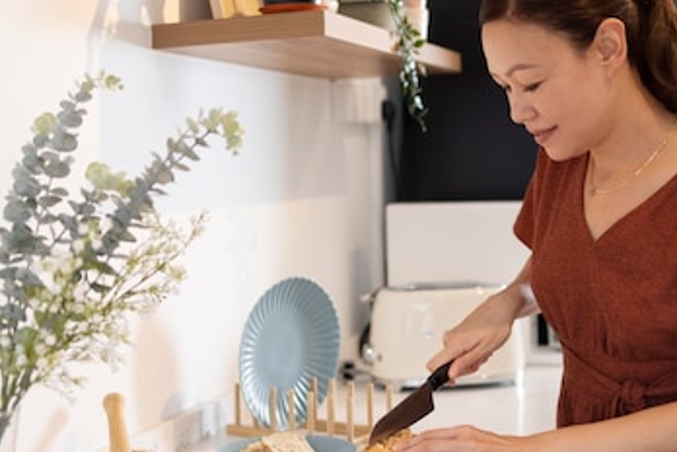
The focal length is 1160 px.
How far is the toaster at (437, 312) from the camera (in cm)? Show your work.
Edges: (364, 349), (528, 346)
Real size ≈ 30.9 cm
Apparent size = √((528 - 364)² + (349 - 346)²) = 164 px
Depth = focal length · real size / apparent size = 1160 · 30.9 / 164 = 218.6 cm
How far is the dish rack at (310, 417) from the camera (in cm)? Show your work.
Edges: (233, 410), (390, 410)
Real size ≈ 24.3 cm
Apparent size = 390 - 233 = 157 px
Depth = focal length · real size / apparent size = 1160 · 24.3 / 157 = 179.5 cm
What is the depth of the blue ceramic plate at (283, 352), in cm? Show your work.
Edges: (285, 278), (285, 427)
Real size ≈ 25.4 cm
Apparent size = 427 - 278 = 149 px
Depth = focal length · real size / apparent size = 1160 · 25.4 / 149 = 197.7 cm
